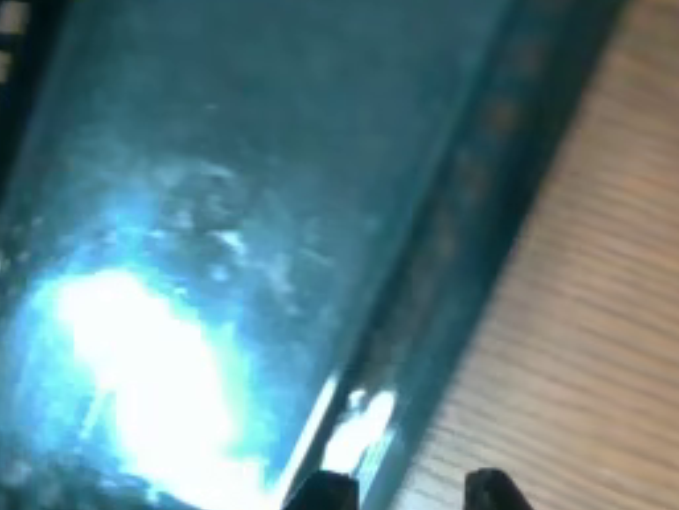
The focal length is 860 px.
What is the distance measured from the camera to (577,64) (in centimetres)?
20.6

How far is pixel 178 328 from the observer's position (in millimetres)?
233

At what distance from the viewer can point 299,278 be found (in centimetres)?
22.6

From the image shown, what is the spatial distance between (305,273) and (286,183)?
0.024 m

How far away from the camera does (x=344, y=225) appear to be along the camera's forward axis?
0.221m

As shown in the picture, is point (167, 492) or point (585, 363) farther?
point (167, 492)

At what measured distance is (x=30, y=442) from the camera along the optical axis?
24.6cm

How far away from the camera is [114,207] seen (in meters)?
0.230

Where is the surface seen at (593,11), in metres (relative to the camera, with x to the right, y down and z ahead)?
(0.062, -0.059, 0.203)

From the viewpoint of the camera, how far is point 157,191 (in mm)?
227

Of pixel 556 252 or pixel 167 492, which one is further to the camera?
pixel 167 492

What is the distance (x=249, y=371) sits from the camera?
233 millimetres

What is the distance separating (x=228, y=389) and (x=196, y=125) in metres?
0.071

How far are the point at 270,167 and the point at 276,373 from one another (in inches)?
2.16

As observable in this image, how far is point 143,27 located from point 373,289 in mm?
89

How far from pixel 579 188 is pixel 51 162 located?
0.450 feet

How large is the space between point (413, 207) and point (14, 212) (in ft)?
0.347

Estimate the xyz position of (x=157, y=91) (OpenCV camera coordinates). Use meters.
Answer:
(-0.046, -0.042, 0.222)

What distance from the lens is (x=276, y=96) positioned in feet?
0.714

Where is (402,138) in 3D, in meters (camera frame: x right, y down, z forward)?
(0.016, -0.029, 0.215)
